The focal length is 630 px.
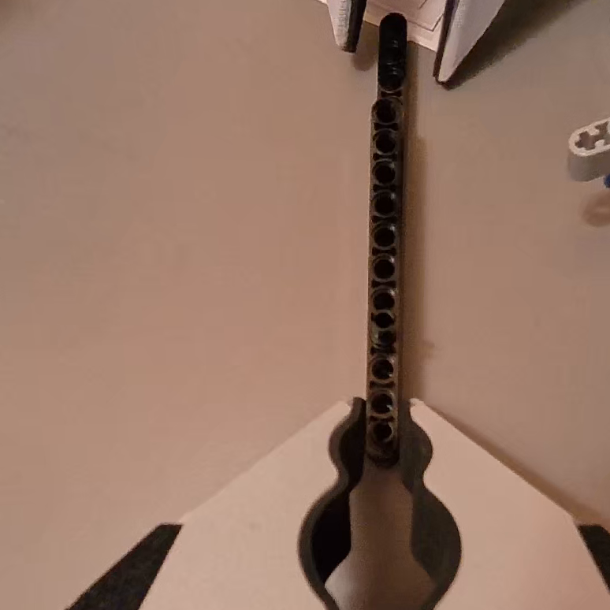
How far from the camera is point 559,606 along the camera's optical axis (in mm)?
71

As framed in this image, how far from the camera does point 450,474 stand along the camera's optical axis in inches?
4.00

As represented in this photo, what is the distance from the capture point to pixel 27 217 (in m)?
0.205

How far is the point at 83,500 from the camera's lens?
165 mm

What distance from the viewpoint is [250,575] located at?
0.268 ft

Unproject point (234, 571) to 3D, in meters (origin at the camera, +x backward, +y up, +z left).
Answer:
(-0.083, -0.038, 0.010)

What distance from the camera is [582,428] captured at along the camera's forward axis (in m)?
0.141

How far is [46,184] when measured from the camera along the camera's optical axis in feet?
0.682

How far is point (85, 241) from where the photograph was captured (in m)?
0.197

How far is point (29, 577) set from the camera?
0.525ft
